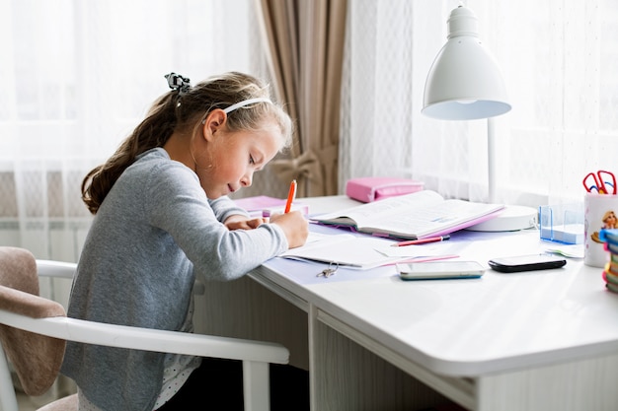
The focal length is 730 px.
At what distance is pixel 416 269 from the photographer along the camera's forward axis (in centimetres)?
110

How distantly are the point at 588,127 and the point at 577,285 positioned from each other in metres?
0.49

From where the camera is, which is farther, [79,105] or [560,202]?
[79,105]

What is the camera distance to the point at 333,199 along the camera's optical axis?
2014 millimetres

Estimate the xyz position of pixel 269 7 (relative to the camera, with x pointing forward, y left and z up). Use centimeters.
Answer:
(245, 13, 66)

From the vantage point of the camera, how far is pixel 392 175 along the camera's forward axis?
7.06 feet

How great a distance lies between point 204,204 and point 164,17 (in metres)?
1.41

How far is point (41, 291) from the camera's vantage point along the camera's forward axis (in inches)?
98.7

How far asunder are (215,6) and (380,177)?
87 cm

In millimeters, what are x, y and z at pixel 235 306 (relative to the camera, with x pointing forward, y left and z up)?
(1794, 180, -247)

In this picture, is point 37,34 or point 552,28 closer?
point 552,28

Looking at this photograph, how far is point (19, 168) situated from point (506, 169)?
1590mm

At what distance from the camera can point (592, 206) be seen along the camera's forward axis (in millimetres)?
1155

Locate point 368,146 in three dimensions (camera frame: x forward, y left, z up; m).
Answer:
(2.24, -0.18, 0.18)

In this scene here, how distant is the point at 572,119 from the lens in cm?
145

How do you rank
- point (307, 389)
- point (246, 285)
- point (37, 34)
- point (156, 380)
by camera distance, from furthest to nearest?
point (37, 34)
point (246, 285)
point (307, 389)
point (156, 380)

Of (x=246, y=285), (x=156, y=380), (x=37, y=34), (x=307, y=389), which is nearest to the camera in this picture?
(x=156, y=380)

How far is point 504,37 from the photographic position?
1.68 m

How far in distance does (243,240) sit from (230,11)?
1464 mm

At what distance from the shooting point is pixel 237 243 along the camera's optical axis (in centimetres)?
118

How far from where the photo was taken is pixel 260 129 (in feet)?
4.66

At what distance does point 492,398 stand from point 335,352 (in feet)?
1.23
